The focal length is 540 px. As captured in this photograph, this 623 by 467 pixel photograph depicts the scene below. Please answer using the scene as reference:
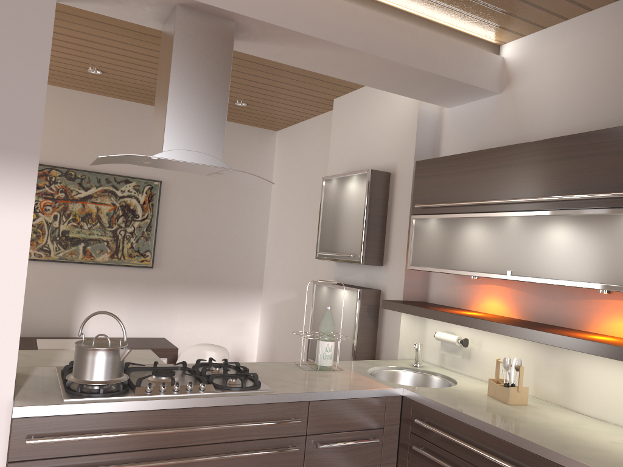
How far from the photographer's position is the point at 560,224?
2.14 metres

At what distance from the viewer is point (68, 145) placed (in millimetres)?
4576

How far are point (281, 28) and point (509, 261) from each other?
1402 millimetres

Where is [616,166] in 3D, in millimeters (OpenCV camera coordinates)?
(1102, -243, 1953)

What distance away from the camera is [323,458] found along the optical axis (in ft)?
7.55

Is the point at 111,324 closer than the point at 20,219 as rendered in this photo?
No

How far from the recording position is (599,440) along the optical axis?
1953 millimetres

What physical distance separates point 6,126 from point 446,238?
1958mm

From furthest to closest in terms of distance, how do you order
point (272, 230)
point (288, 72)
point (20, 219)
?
point (272, 230) > point (288, 72) > point (20, 219)

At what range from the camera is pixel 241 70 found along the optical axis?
12.2ft

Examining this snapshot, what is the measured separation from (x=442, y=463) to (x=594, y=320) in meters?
0.89

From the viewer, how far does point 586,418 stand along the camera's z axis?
2.25 metres

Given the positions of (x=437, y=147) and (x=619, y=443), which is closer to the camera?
(x=619, y=443)

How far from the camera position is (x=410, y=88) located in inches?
116

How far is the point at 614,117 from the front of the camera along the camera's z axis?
231 centimetres

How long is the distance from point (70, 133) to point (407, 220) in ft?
10.0

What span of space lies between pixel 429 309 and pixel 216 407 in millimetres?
1233

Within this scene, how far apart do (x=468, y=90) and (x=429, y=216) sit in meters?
0.71

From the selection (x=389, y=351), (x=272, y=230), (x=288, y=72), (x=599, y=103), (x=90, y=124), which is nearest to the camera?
(x=599, y=103)

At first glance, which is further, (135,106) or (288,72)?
(135,106)

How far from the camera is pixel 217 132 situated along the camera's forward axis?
2227 millimetres

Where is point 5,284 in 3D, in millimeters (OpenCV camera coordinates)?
(-1024, 170, 1807)

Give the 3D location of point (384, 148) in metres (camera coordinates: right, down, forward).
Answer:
(0.48, -0.56, 3.53)
